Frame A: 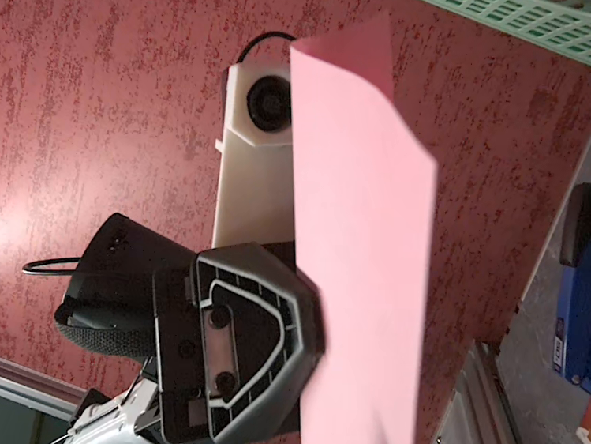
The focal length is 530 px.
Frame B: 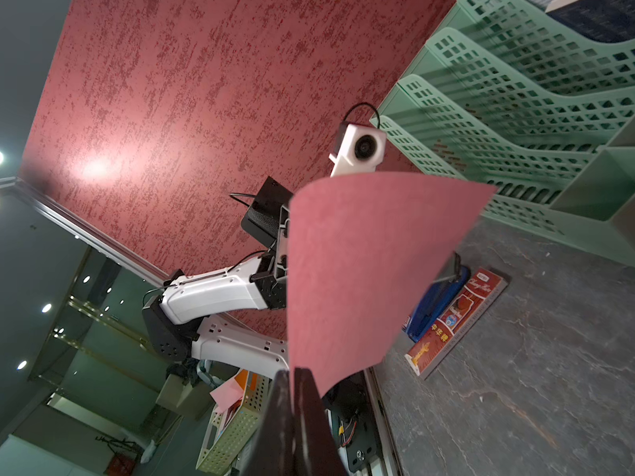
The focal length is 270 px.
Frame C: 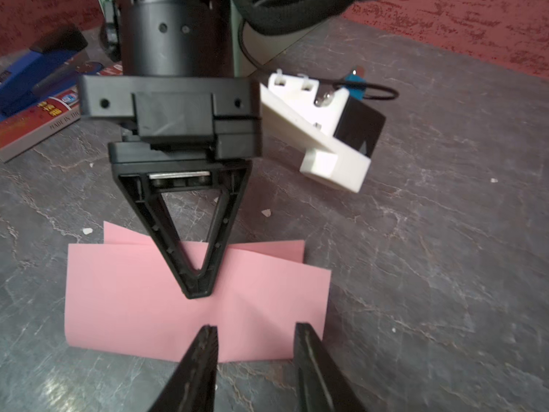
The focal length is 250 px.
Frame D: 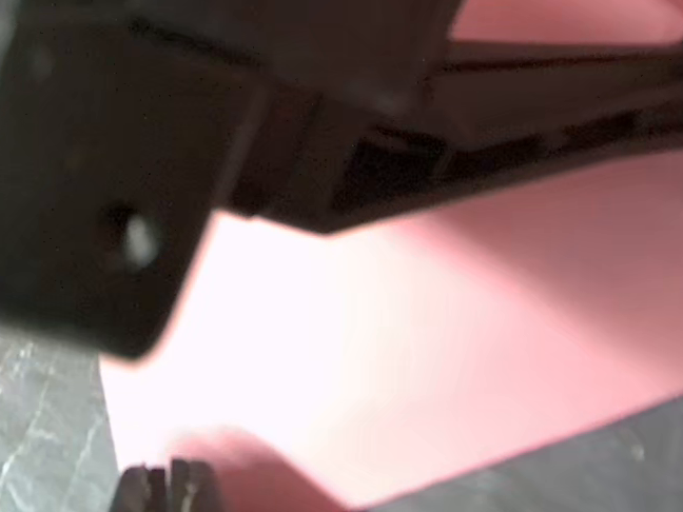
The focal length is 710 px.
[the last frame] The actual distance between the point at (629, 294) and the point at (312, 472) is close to 1.9 inches.
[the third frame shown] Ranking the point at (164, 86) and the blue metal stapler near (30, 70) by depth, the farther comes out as the blue metal stapler near (30, 70).
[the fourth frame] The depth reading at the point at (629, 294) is 4.3 inches.
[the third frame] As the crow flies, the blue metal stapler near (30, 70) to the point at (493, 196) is 21.0 inches.
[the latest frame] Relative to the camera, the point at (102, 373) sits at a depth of 4.5 inches.
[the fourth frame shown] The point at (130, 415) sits 4.4 inches from the camera.
